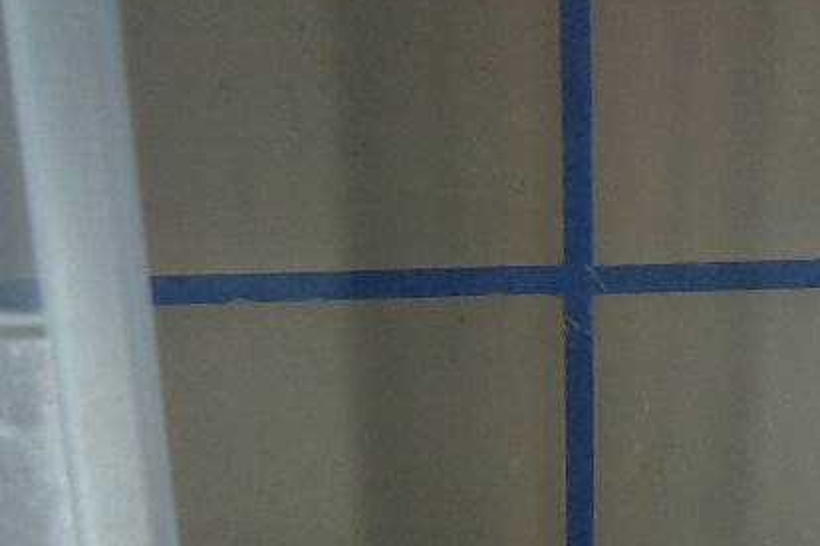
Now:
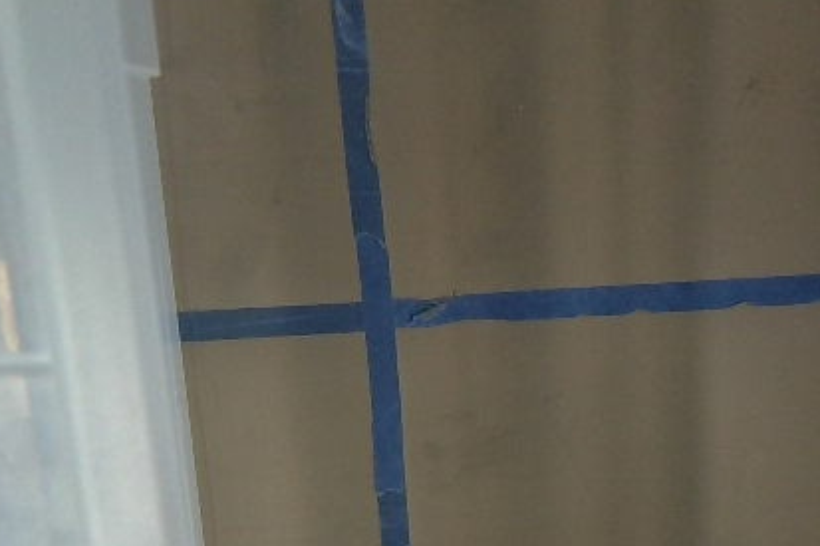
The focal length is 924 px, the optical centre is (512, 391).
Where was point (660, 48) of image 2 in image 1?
[126, 45]
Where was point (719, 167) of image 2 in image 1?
[200, 164]
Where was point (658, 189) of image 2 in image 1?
[140, 184]
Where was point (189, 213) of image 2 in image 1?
out of view
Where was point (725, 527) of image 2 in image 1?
[247, 519]
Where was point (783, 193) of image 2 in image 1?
[266, 191]
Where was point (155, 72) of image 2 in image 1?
out of view
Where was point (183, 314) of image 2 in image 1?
out of view
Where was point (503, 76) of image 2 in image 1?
out of view
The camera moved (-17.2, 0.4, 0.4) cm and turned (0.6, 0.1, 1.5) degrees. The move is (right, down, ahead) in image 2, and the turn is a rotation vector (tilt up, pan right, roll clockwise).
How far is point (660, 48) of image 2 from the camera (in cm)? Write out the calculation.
Match in image 1: (126, 45)
Lens distortion: small
With the camera's turn undone = (126, 45) rotated by (-0.6, -0.1, -1.5) degrees = (117, 66)
Disparity in x = 117 - 660 = -543 px
Pixels from centre = 117 - 512 = -395 px
Depth = (focal length * move right - pixels from centre * move ahead) / disparity = (924 * (-17.2) - (-395) * 0.4) / (-543) = (-15892.8 - (-158)) / (-543) = -15734.8 / (-543) = 29.0 cm
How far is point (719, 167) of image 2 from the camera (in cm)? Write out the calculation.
Match in image 1: (200, 164)
Lens distortion: small
With the camera's turn undone = (200, 164) rotated by (-0.6, -0.1, -1.5) degrees = (193, 182)
Disparity in x = 193 - 719 = -526 px
Pixels from centre = 193 - 512 = -319 px
Depth = (focal length * move right - pixels from centre * move ahead) / disparity = (924 * (-17.2) - (-319) * 0.4) / (-526) = (-15892.8 - (-127.6)) / (-526) = -15765.2 / (-526) = 30.0 cm
